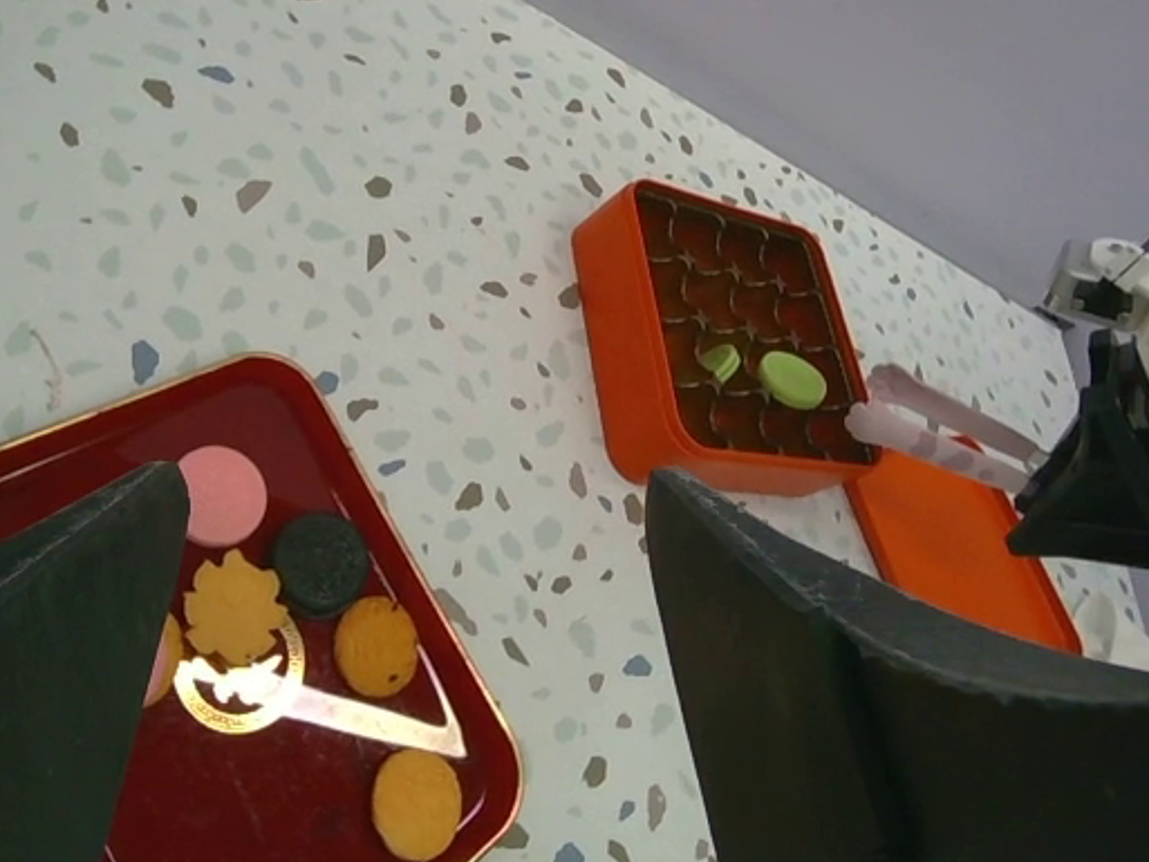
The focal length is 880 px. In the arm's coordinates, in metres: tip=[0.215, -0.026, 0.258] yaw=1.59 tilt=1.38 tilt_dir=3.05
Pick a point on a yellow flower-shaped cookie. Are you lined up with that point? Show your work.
Yellow flower-shaped cookie: pixel (231, 605)
Where the gripper would land if lowered straight down: (130, 680)
Error right in the picture ≈ 0.033 m
Error up in the picture ≈ 0.029 m
Picture right, in the arm's axes = (cos(yaw), sin(yaw)) = (cos(1.59), sin(1.59)) = (-0.019, 1.000)
Picture up, in the arm's axes = (-sin(yaw), cos(yaw)) = (-1.000, -0.019)
Move = error right × picture right + error up × picture up = 0.033 × (-0.019, 1.000) + 0.029 × (-1.000, -0.019) = (-0.030, 0.032) m
Goal = tip + move = (0.215, -0.026) + (-0.030, 0.032) = (0.185, 0.006) m
Distance to move = √((-0.030)² + 0.032²) = 0.044 m
Lined up (within 0.02 m)? 0.044 ≥ 0.02, so no
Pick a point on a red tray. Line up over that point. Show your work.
Red tray: pixel (260, 793)
Where the gripper would land if lowered straight down: (130, 680)
Error right in the picture ≈ 0.057 m
Error up in the picture ≈ -0.039 m
Picture right, in the arm's axes = (cos(yaw), sin(yaw)) = (cos(1.59), sin(1.59)) = (-0.019, 1.000)
Picture up, in the arm's axes = (-sin(yaw), cos(yaw)) = (-1.000, -0.019)
Move = error right × picture right + error up × picture up = 0.057 × (-0.019, 1.000) + (-0.039) × (-1.000, -0.019) = (0.038, 0.058) m
Goal = tip + move = (0.215, -0.026) + (0.038, 0.058) = (0.253, 0.032) m
Distance to move = √(0.038² + 0.058²) = 0.069 m
Lined up to begin with (within 0.02 m)? 0.069 ≥ 0.02, so no
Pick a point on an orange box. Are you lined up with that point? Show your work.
Orange box: pixel (684, 274)
Where the gripper would land if lowered straight down: (130, 680)
Error right in the picture ≈ 0.289 m
Error up in the picture ≈ 0.257 m
Picture right, in the arm's axes = (cos(yaw), sin(yaw)) = (cos(1.59), sin(1.59)) = (-0.019, 1.000)
Picture up, in the arm's axes = (-sin(yaw), cos(yaw)) = (-1.000, -0.019)
Move = error right × picture right + error up × picture up = 0.289 × (-0.019, 1.000) + 0.257 × (-1.000, -0.019) = (-0.262, 0.284) m
Goal = tip + move = (0.215, -0.026) + (-0.262, 0.284) = (-0.047, 0.258) m
Distance to move = √((-0.262)² + 0.284²) = 0.386 m
Lined up (within 0.02 m)? 0.386 ≥ 0.02, so no
